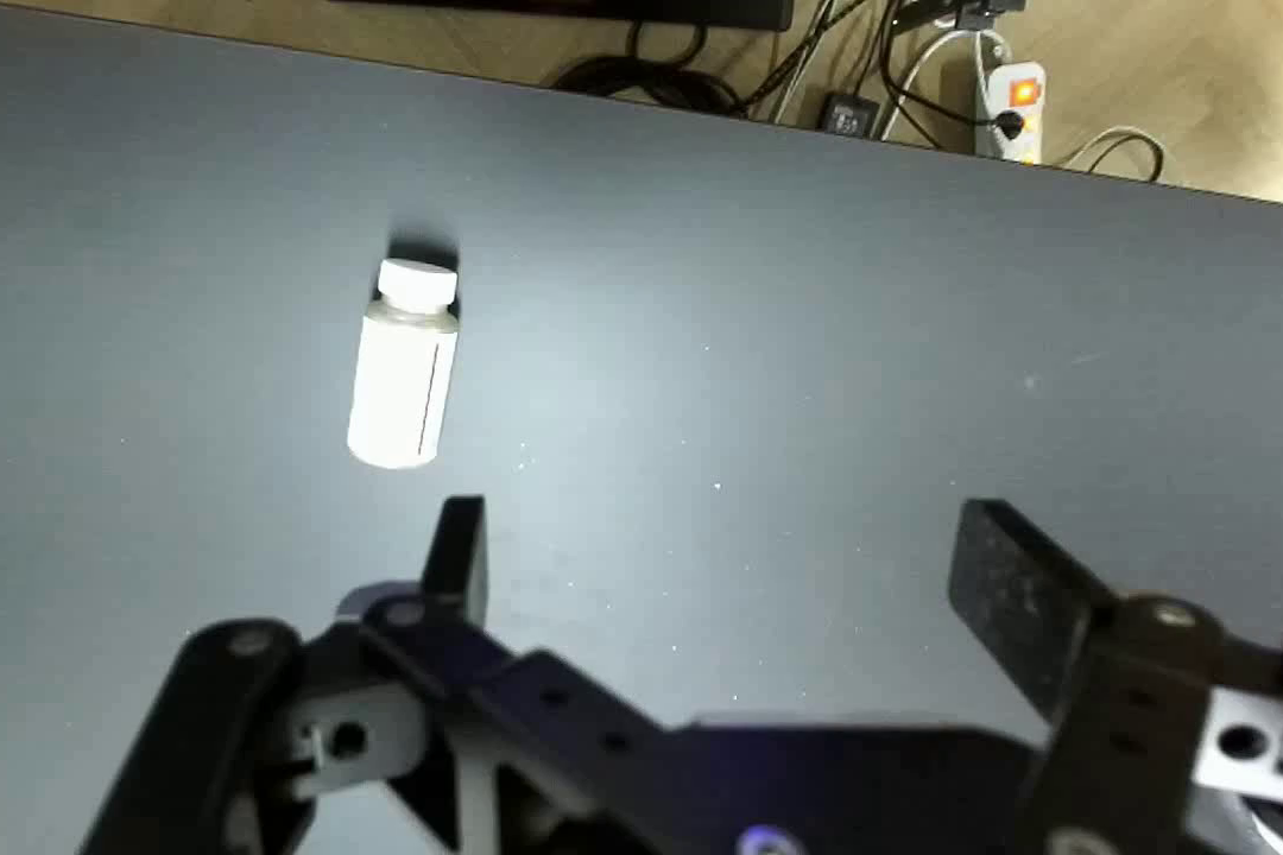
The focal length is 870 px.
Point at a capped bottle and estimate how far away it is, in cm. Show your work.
Location: (402, 368)
Endpoints: (386, 468), (422, 262)
Apparent size = √((422 − 386)² + (468 − 262)²) = 209 px
Physical size ≈ 11.4 cm
Distance from the camera = focal length × physical size ÷ apparent size = 870 × 11.4 ÷ 209 = 47.5 cm
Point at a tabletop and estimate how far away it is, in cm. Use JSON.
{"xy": [749, 356], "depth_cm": 51.3}
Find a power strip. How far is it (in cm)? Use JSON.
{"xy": [1016, 100], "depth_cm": 123.6}
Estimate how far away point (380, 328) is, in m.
0.463
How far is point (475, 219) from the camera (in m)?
0.485
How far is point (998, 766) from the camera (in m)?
0.091
